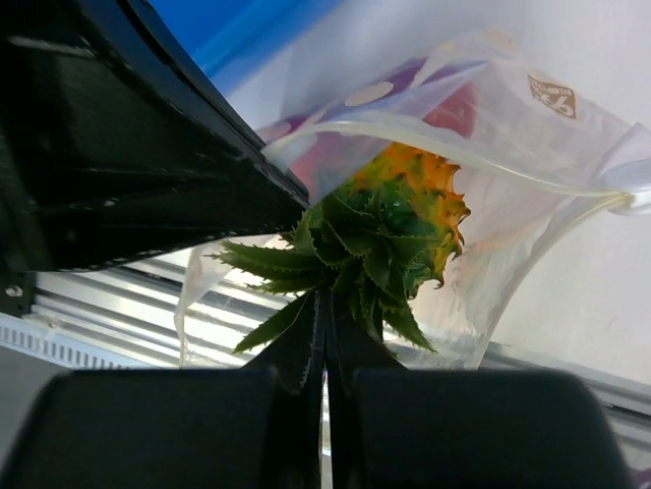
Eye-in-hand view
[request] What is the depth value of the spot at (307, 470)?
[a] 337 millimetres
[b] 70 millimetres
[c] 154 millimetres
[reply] b
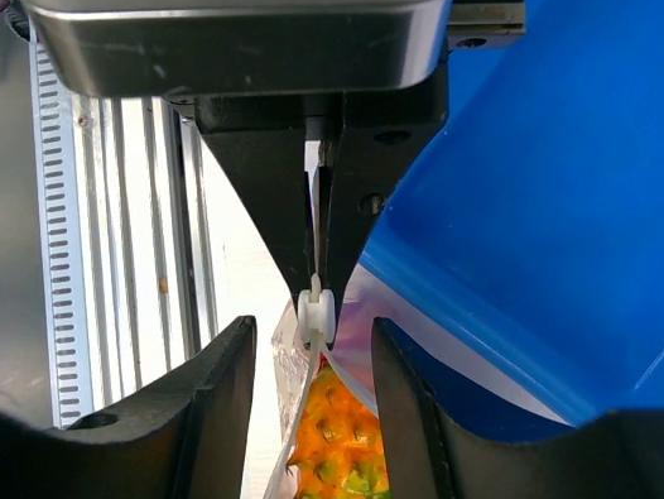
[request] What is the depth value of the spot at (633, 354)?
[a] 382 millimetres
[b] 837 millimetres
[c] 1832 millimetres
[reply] a
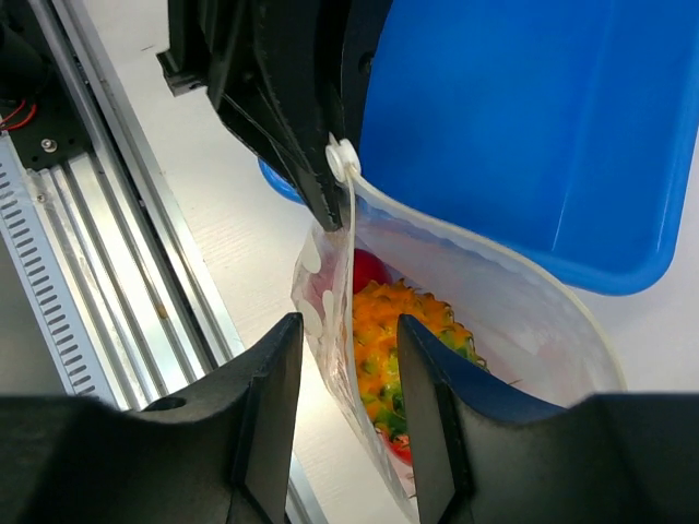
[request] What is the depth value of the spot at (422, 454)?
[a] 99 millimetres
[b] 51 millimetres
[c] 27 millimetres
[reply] a
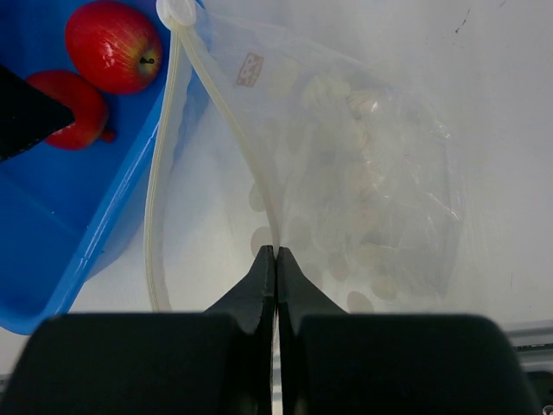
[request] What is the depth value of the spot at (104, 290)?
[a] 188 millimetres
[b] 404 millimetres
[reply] b
